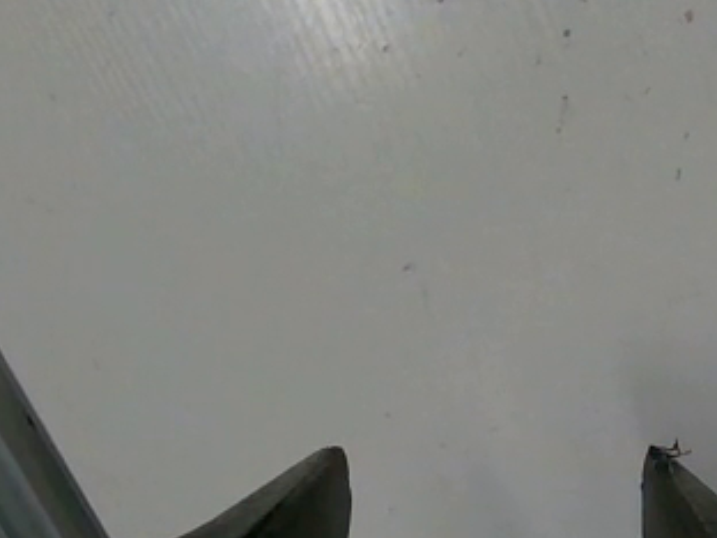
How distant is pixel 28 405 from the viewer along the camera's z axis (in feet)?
1.03

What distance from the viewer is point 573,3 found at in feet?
0.77

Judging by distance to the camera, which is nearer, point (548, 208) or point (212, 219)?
point (548, 208)

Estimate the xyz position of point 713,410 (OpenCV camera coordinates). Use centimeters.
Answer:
(10.0, 3.9, 24.1)

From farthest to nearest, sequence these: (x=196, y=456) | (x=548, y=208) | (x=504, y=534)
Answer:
(x=196, y=456), (x=504, y=534), (x=548, y=208)

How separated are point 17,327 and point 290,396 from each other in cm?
9.3

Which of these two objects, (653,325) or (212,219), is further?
(212,219)

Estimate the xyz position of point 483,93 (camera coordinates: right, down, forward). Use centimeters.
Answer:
(3.4, -4.7, 24.7)

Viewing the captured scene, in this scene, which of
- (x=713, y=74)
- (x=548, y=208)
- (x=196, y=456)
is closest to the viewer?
(x=713, y=74)

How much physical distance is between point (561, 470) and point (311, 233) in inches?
3.99

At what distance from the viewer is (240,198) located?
0.28m

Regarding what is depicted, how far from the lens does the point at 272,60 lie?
0.27m

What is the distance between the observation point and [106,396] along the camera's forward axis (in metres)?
0.30

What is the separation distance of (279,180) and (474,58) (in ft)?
0.22

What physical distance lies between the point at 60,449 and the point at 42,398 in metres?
0.02

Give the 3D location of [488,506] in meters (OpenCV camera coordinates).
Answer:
(0.039, 0.073, 0.269)

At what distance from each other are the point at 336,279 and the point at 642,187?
9.2 centimetres

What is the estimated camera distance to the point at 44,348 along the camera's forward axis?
30.8 centimetres

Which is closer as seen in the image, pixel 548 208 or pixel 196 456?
pixel 548 208

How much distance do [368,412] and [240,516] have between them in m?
0.16

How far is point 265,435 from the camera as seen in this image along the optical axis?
0.948 ft

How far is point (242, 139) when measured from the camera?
273mm

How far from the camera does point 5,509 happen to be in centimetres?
32.3
